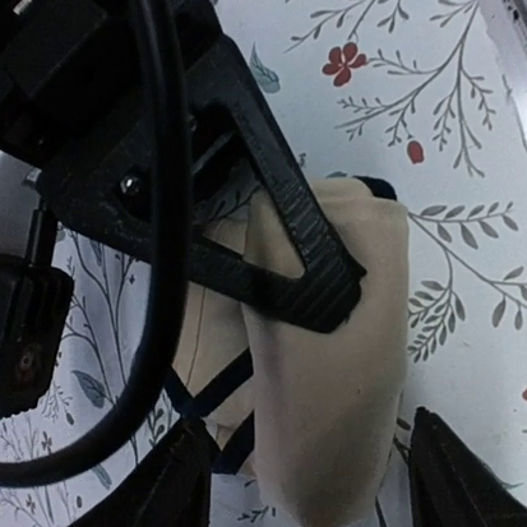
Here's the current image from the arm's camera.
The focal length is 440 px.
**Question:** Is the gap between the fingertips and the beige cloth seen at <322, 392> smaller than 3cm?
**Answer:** yep

